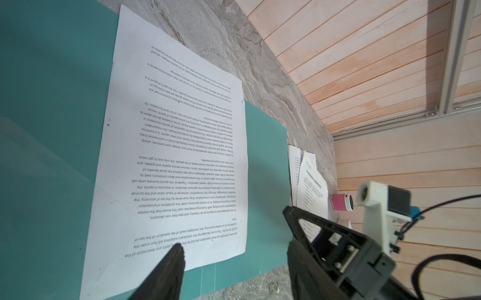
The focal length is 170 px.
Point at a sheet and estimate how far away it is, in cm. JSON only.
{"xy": [171, 191], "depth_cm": 21.3}
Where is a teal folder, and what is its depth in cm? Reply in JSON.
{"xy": [57, 35], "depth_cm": 16.1}
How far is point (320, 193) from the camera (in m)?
0.590
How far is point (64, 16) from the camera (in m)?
0.167
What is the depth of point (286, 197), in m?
0.415
